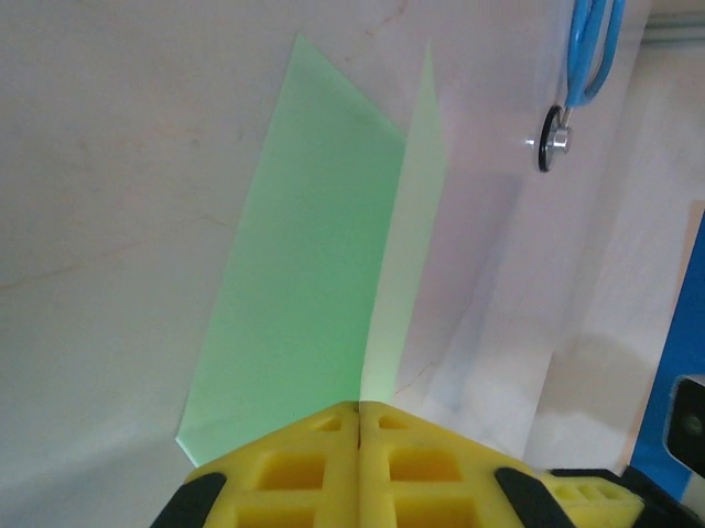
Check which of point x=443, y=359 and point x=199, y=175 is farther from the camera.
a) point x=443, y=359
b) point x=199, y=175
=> a) point x=443, y=359
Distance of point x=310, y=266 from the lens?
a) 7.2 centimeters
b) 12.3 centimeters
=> b) 12.3 centimeters
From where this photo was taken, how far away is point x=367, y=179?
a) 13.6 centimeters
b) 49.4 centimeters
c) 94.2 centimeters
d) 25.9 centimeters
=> a) 13.6 centimeters
